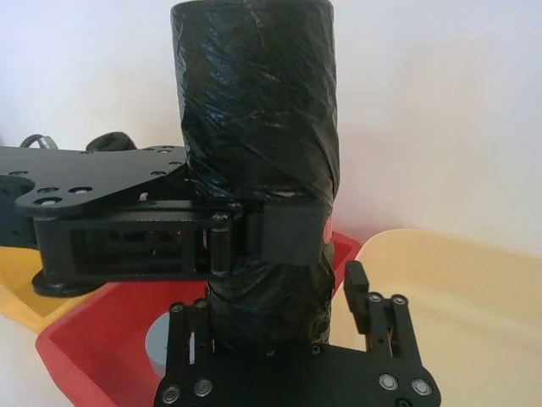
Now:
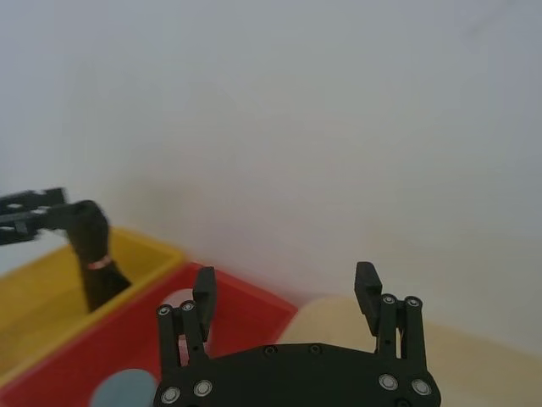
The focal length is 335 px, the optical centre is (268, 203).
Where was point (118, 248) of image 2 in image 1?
hidden
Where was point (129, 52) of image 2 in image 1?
out of view
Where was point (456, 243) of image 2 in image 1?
out of view
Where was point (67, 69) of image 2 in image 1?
out of view
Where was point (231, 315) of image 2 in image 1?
hidden
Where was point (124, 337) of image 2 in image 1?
hidden
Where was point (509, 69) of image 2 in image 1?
out of view
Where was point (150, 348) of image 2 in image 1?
[194, 290]
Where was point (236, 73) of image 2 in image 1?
out of view
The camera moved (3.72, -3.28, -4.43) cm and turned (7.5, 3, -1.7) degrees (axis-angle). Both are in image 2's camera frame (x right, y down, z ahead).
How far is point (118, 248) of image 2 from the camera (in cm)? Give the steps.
Same point in image 1: hidden, so can't triangulate
Estimated depth ≈ 53.8 cm
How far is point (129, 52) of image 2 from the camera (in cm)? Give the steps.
Same point in image 1: out of view, so can't triangulate
Estimated depth ≈ 40.0 cm
